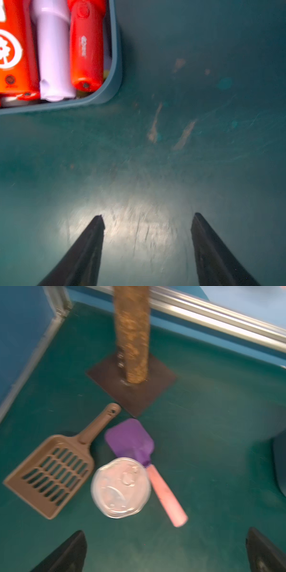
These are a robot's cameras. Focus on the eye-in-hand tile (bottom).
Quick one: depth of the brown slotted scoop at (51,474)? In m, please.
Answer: 0.282m
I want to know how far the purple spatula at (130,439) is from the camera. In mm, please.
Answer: 290mm
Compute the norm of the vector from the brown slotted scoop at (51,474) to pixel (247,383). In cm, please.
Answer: 45.2cm
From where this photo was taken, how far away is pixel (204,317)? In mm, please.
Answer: 351mm
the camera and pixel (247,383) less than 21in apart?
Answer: Yes
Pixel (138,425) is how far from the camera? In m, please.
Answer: 0.310m
